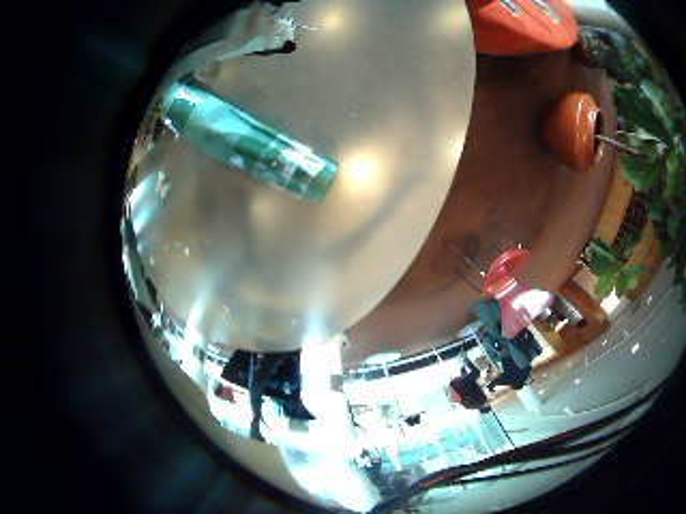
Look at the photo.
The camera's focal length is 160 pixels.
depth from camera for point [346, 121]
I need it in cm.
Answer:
11 cm
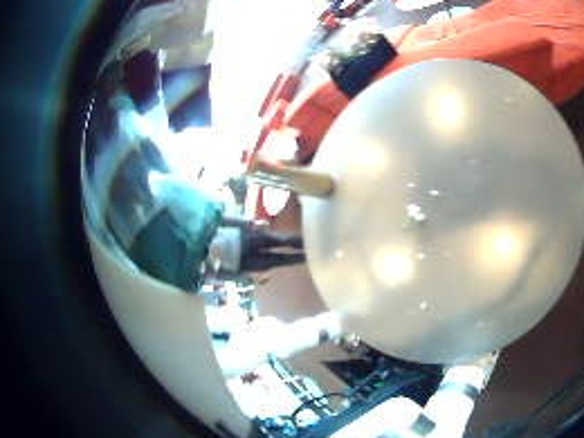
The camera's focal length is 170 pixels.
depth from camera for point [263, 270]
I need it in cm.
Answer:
162 cm
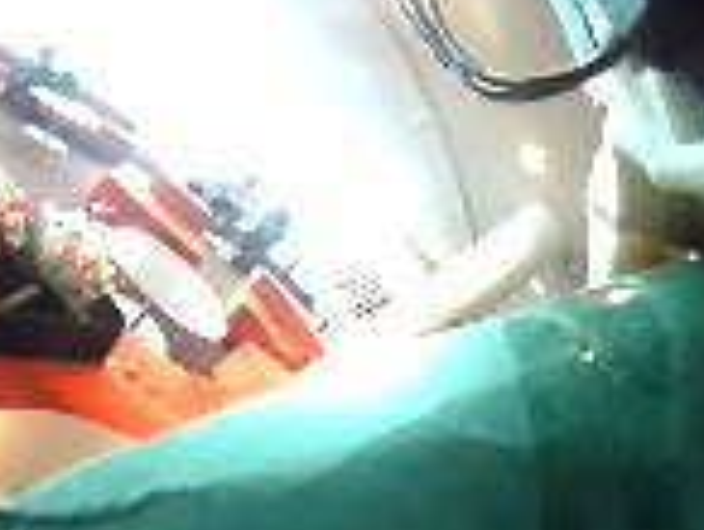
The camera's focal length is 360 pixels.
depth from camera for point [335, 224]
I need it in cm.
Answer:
522 cm
